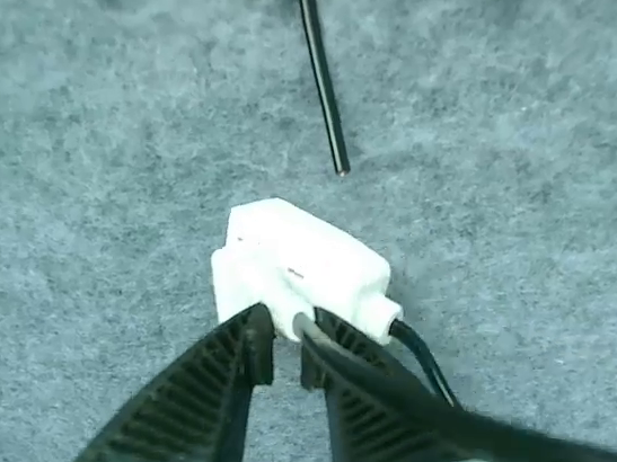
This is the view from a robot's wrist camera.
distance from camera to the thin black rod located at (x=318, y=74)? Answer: Close to 0.140 m.
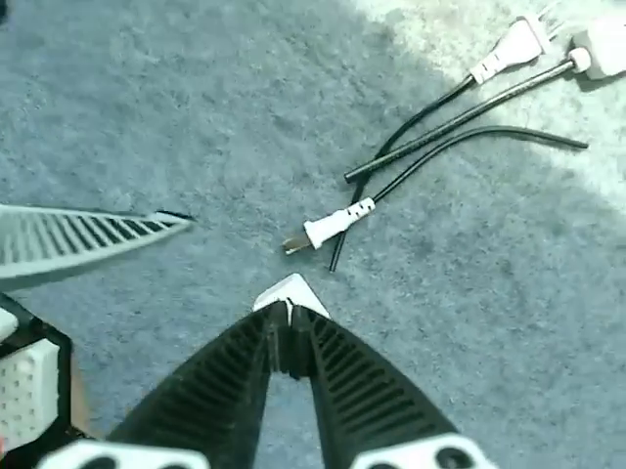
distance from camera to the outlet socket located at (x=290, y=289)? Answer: Close to 0.239 m.
